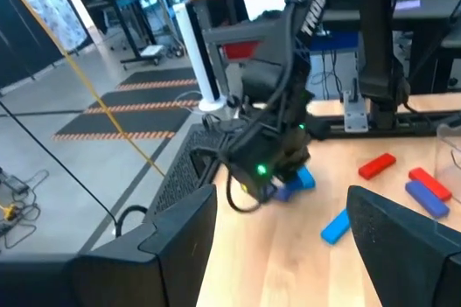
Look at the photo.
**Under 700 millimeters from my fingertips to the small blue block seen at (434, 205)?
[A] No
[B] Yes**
[B] Yes

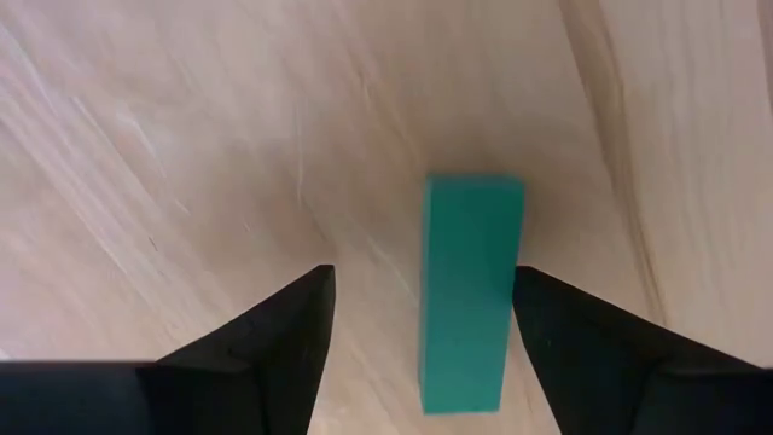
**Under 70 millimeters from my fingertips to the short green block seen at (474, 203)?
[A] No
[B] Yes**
[B] Yes

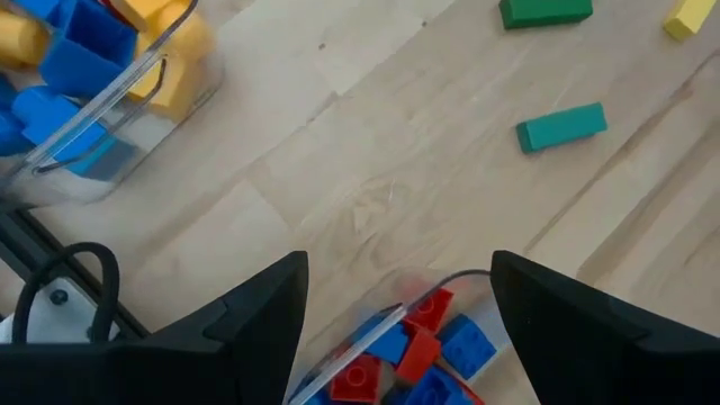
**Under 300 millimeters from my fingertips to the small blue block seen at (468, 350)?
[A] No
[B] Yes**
[B] Yes

